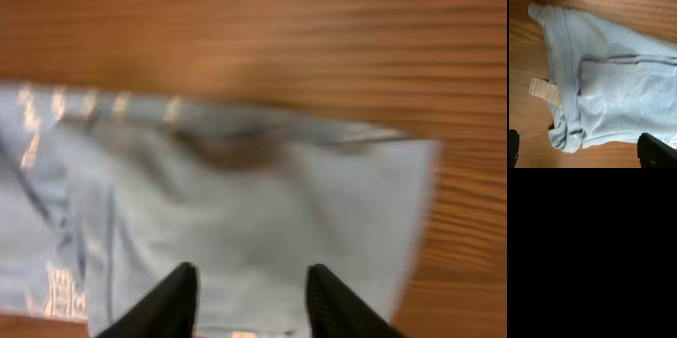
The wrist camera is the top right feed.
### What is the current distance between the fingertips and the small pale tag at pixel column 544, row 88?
115 mm.

